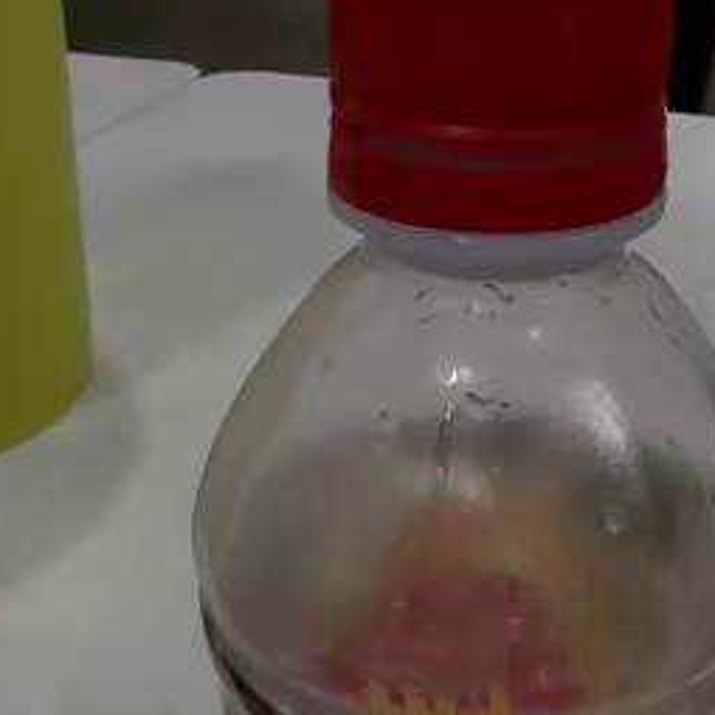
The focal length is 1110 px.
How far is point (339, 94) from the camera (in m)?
0.097
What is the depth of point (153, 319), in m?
0.494
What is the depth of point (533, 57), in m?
0.088
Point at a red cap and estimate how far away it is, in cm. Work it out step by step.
Location: (519, 71)
Opposite edges: (334, 65), (667, 72)
Span in the image = sqrt((667 - 334)^2 + (72 - 65)^2) = 333 px
Real span ≈ 2.9 cm
Distance = focal length * real span / span in the image = 1110 * 2.9 / 333 = 9.7 cm
